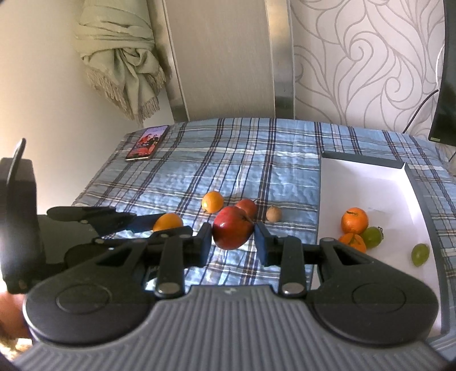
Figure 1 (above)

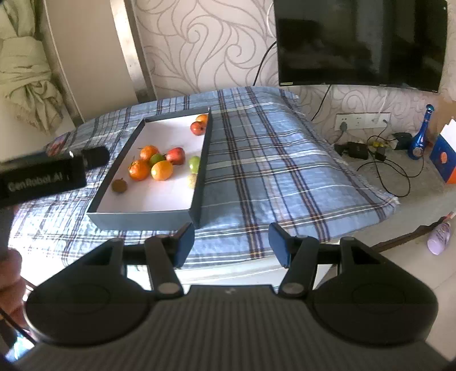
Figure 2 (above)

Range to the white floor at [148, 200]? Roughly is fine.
approx. 32 cm
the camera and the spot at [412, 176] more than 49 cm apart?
yes
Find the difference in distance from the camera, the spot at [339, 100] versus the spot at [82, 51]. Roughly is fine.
approx. 26 cm
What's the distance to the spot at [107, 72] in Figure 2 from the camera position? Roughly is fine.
approx. 60 cm
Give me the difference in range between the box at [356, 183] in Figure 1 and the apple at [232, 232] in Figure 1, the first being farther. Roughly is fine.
approx. 18 cm
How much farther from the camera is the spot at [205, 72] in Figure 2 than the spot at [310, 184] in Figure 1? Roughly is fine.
35 cm
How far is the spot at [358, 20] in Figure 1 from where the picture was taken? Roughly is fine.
approx. 37 cm
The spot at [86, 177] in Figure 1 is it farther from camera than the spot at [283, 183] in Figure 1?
yes
